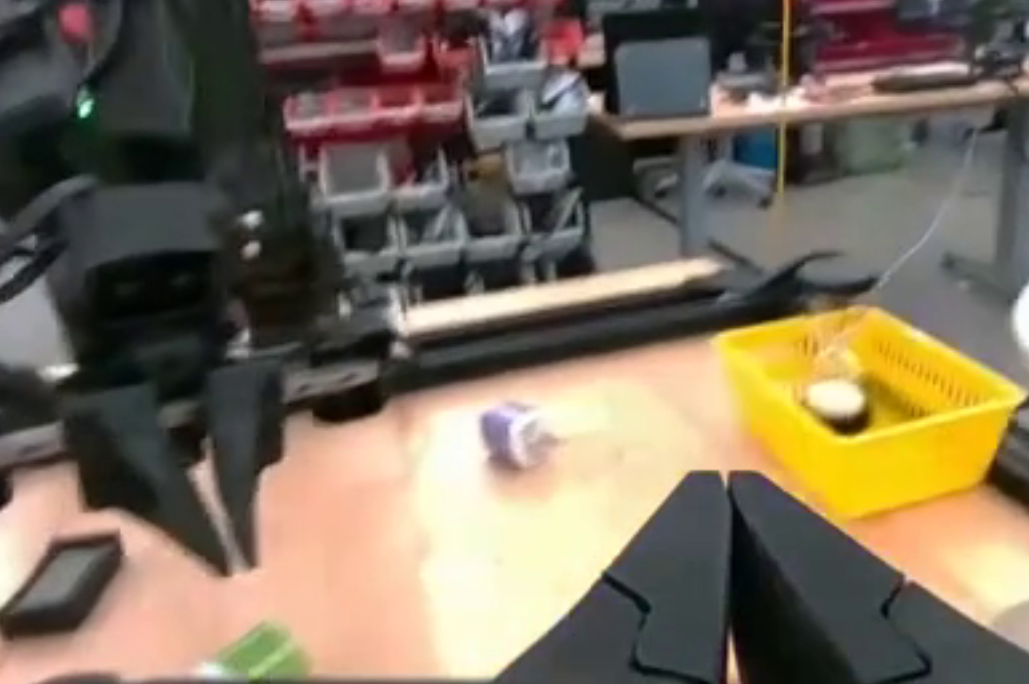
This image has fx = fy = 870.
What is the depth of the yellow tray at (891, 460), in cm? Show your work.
Real span ≈ 14.0 cm
Edges: (755, 433), (1003, 379)
Apparent span = √((1003 - 755)² + (433 - 379)²) = 254 px
Depth = focal length × real span / apparent span = 870 × 14.0 / 254 = 48.0 cm
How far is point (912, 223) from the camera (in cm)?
359.8
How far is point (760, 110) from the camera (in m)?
2.211
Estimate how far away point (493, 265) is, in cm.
229.5
